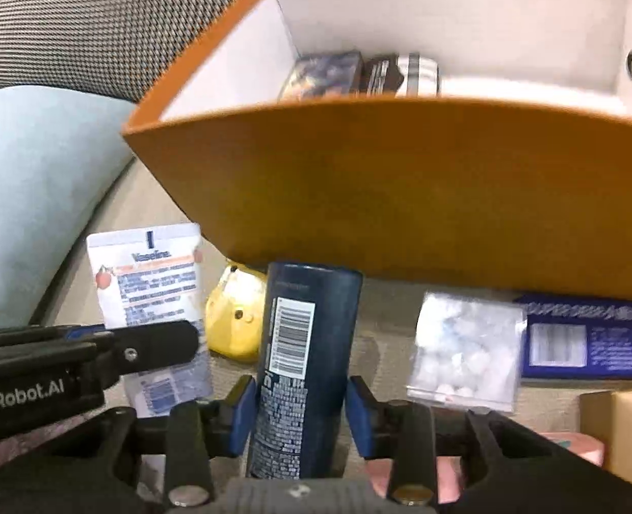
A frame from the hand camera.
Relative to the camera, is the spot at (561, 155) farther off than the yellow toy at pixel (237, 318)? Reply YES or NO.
NO.

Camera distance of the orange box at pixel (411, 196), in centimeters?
Approx. 14.5cm.

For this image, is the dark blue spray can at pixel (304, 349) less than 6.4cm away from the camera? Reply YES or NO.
NO.

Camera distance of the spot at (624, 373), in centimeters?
Approx. 13.5cm.

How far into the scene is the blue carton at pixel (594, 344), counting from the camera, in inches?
Approx. 5.8in.

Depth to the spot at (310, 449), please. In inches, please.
Approx. 4.7in.

